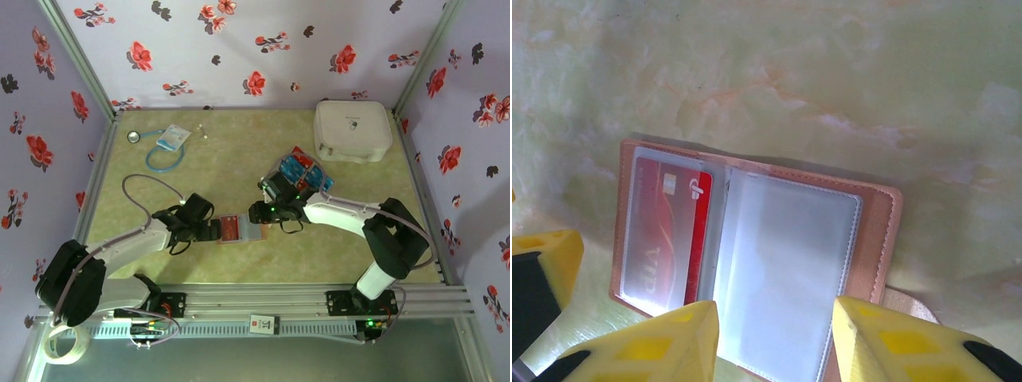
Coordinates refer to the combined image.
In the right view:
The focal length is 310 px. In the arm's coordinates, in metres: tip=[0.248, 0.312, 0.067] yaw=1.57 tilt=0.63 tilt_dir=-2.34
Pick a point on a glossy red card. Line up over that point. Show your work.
Glossy red card: at (668, 231)
Where the gripper would land: (828, 270)
Error right in the picture ~ -0.095 m
Error up in the picture ~ 0.013 m
Picture right, in the arm's axes = (cos(yaw), sin(yaw)) = (cos(1.57), sin(1.57)) = (0.001, 1.000)
Picture up, in the arm's axes = (-sin(yaw), cos(yaw)) = (-1.000, 0.001)
Move = error right * picture right + error up * picture up = -0.095 * (0.001, 1.000) + 0.013 * (-1.000, 0.001) = (-0.013, -0.095) m
Goal = tip + move = (0.248, 0.312) + (-0.013, -0.095) = (0.235, 0.217) m
Length of the move = sqrt((-0.013)**2 + (-0.095)**2) = 0.096 m
Lined up before the move (within 0.02 m)? 0.096 >= 0.02, so no
